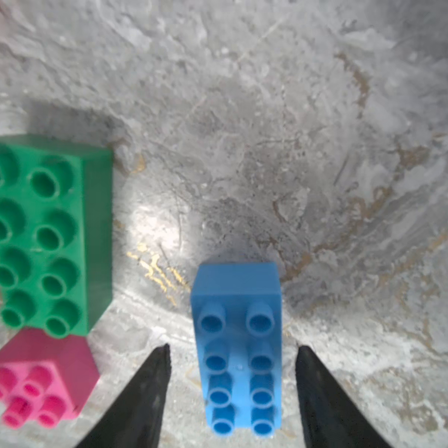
<question>If the picture were reflected across its vertical centre line, is the light blue long brick at (237, 372) then to the right or left of the green long brick at (41, 233)?
a. left
b. right</question>
<answer>a.</answer>
<question>The arm sets a ruler down so it separates the green long brick at (41, 233) from the light blue long brick at (237, 372). Which side of the ruler is the green long brick at (41, 233) on in the image, left or right?
a. right
b. left</question>
<answer>b.</answer>
